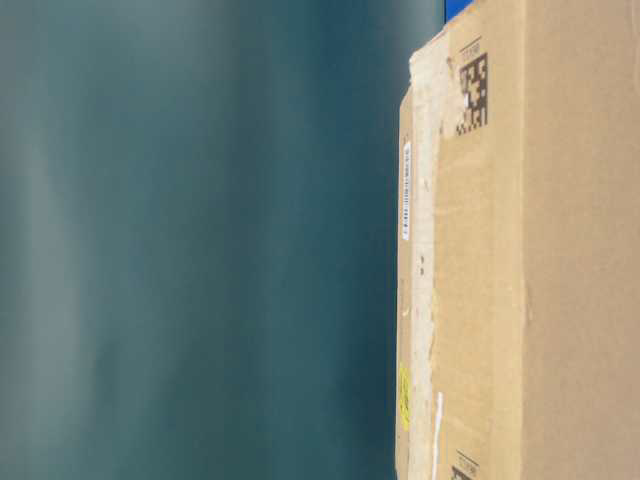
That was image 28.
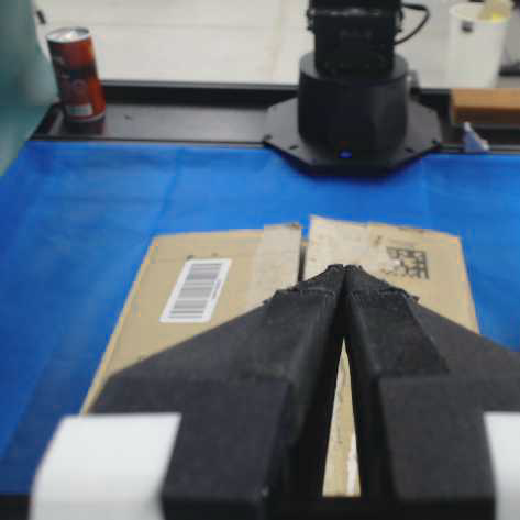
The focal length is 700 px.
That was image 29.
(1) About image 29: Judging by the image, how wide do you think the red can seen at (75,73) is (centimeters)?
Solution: 4.9 centimeters
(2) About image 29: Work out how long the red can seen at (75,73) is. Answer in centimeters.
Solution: It measures roughly 12.0 centimeters.
